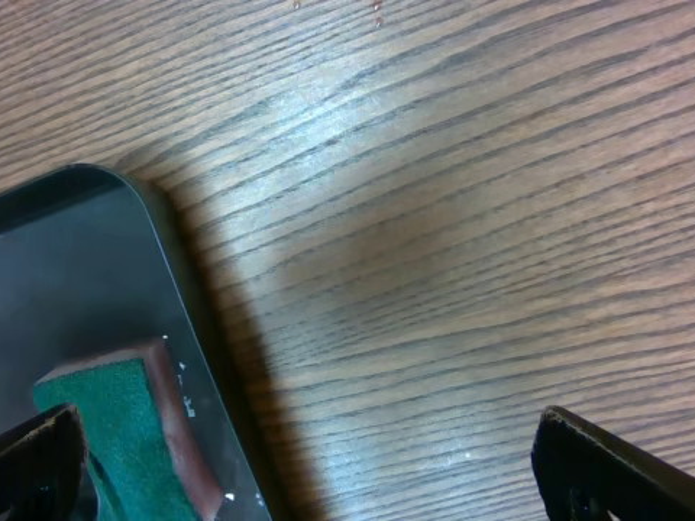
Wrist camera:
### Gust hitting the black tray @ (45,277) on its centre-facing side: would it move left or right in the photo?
left

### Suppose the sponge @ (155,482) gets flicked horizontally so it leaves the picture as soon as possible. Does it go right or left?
left

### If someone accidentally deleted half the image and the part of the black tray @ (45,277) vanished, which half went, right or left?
left

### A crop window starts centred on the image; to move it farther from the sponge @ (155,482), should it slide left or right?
right

